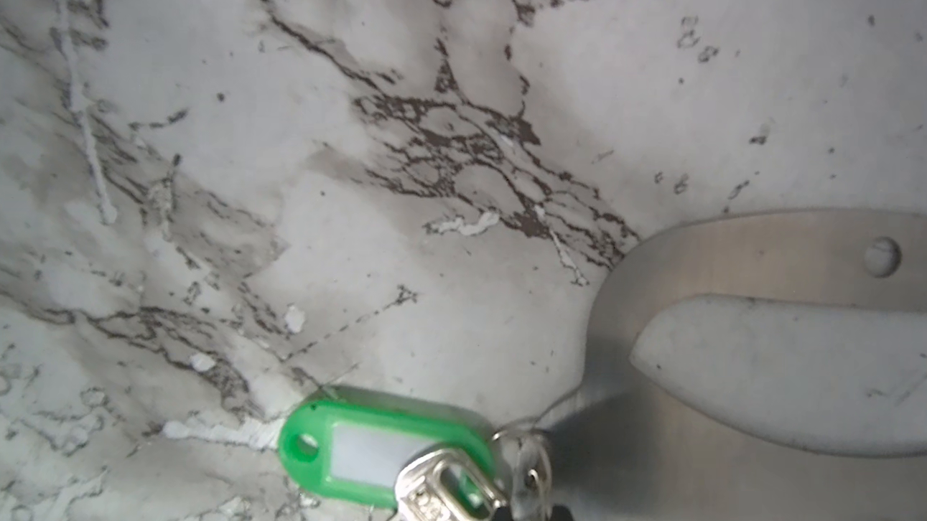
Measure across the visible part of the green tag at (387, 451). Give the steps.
Actual size ≈ 2.2 cm
Opposite edges: (378, 506), (394, 410)
Size in the image = √((394 − 378)² + (506 − 410)²) = 97 px
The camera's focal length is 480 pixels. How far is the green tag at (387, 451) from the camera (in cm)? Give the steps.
Distance = focal length × actual size / size in the image = 480 × 2.2 / 97 = 10.9 cm
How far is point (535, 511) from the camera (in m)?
0.112
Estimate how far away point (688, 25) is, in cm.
10.0
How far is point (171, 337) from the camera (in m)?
0.109
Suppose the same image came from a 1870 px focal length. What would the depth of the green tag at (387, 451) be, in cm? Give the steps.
Distance = focal length × actual size / size in the image = 1870 × 2.2 / 97 = 42.4 cm
